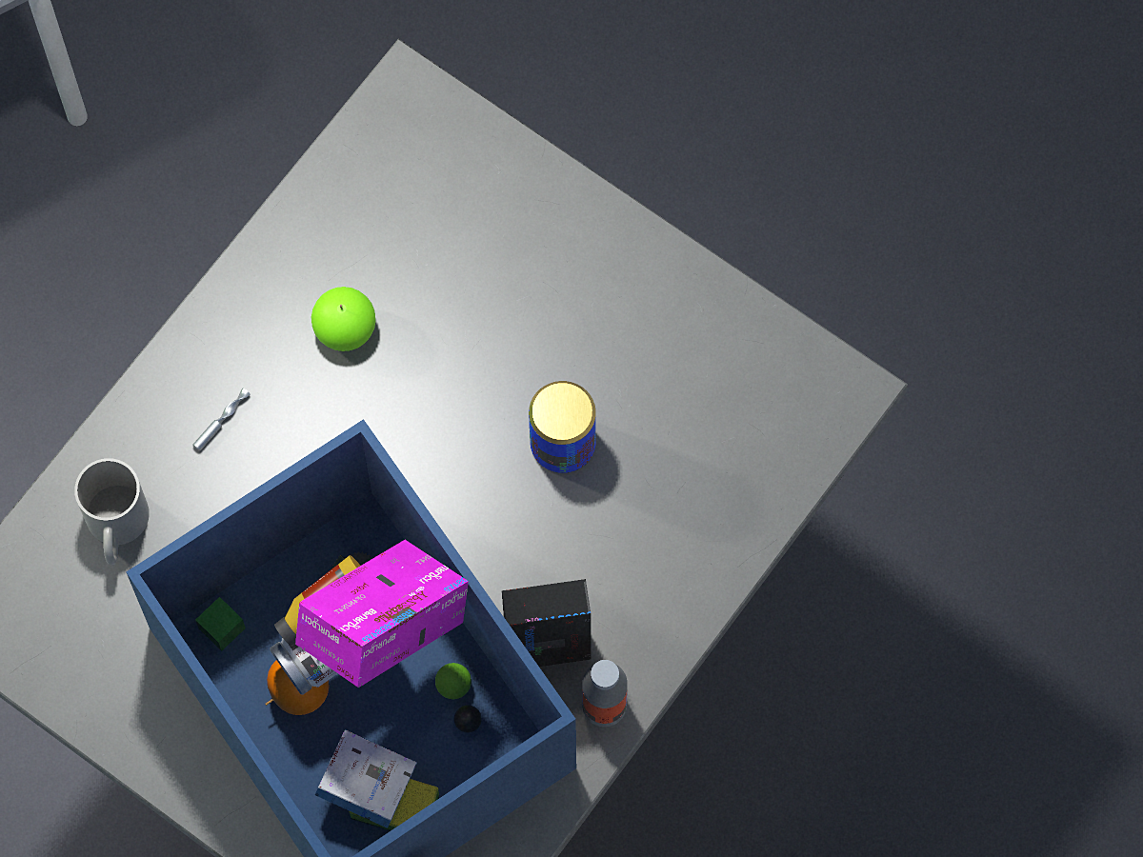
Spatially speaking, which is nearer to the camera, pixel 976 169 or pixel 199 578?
pixel 199 578

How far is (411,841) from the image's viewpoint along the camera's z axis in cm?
386.3

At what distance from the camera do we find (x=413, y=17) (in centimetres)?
526.0

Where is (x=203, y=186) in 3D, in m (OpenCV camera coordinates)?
(-0.515, -0.339, 5.179)

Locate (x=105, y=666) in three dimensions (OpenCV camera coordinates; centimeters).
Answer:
(-51.6, 26.3, 409.7)

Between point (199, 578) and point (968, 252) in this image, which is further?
point (968, 252)

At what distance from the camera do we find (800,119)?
5.207 m

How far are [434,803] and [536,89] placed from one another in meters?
1.651

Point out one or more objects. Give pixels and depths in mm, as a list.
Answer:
- bottle (604, 693): 3967 mm

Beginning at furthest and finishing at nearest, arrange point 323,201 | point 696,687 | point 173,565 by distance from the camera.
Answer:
point 696,687 → point 323,201 → point 173,565

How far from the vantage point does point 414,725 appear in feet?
13.357

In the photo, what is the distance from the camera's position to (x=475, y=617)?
13.102 ft

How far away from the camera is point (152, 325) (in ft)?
16.774

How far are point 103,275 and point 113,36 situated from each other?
1.191ft

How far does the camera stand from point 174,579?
3.987m

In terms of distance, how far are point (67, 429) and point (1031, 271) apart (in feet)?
4.414

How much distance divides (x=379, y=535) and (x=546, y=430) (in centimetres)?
23.3

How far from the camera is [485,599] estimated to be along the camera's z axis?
12.767ft
